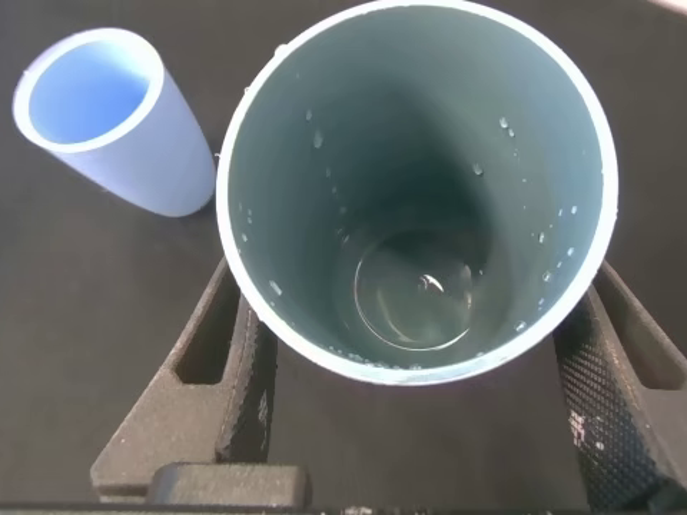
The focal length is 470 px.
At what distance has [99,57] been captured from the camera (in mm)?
272

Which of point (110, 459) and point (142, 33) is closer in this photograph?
point (110, 459)

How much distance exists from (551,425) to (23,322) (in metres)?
0.342

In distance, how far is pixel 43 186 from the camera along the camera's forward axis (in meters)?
0.369

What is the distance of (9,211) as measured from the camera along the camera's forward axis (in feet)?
1.199

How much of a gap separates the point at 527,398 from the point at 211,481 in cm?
22.9

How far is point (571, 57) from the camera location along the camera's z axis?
1.105 ft

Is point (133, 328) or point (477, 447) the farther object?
point (133, 328)

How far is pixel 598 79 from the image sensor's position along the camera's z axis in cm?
32.6

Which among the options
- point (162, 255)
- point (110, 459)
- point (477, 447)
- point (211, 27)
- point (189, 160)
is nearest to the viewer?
point (110, 459)

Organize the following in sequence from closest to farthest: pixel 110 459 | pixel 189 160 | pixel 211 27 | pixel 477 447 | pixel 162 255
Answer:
pixel 110 459
pixel 477 447
pixel 189 160
pixel 162 255
pixel 211 27

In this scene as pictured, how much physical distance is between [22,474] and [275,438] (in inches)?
6.09

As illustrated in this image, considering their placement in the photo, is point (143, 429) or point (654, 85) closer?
point (143, 429)

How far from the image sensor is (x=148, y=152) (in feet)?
0.856

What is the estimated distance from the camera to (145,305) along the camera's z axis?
0.316 meters

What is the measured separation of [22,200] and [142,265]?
121mm

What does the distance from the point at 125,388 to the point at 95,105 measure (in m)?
0.173

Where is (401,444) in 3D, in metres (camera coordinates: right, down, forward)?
(0.033, 0.106, 0.259)

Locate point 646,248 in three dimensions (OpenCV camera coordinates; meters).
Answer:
(0.189, -0.006, 0.275)

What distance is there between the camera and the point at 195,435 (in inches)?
3.14

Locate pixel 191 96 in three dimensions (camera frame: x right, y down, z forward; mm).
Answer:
(-120, -128, 380)

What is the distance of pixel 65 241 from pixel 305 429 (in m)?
0.221

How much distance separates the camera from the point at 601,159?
0.081 meters
